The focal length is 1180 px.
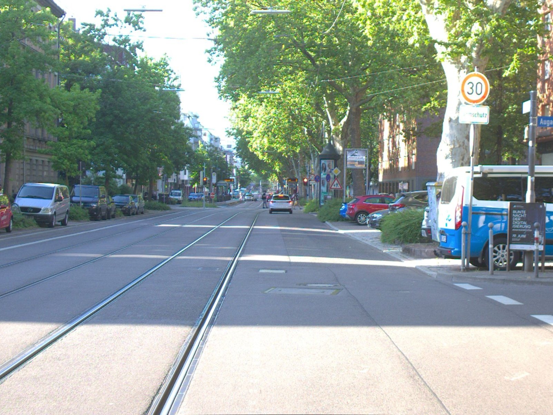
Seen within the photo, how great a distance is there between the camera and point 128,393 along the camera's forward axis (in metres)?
8.98

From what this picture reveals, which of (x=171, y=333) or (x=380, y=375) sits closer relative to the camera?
(x=380, y=375)

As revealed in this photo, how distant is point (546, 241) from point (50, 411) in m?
13.7

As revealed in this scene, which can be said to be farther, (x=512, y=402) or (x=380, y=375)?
(x=380, y=375)

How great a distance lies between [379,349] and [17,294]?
296 inches

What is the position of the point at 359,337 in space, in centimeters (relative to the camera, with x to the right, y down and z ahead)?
(86, 134, 1230)

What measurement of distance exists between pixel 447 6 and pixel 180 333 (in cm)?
2477

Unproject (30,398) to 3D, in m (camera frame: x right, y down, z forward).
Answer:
(-1.79, 1.38, 8.65)

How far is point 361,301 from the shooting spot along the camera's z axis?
16440 millimetres

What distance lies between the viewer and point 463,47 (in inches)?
1402

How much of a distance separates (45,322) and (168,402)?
529 cm

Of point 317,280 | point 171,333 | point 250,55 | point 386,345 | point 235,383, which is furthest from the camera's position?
point 250,55

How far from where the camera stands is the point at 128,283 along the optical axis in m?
19.5

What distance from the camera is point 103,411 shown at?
821 cm

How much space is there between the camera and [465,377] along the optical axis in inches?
376

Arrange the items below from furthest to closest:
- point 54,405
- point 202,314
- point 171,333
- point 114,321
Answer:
1. point 202,314
2. point 114,321
3. point 171,333
4. point 54,405

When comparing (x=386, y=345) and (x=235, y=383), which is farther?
(x=386, y=345)

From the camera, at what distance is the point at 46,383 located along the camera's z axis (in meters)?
9.33

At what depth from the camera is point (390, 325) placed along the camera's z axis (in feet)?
44.1

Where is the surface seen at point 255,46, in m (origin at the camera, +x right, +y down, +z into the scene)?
(-1.18, -8.91, 65.88)

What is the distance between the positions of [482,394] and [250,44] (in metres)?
62.6

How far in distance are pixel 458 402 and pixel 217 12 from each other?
62237 millimetres

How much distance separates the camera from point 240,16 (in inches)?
2727
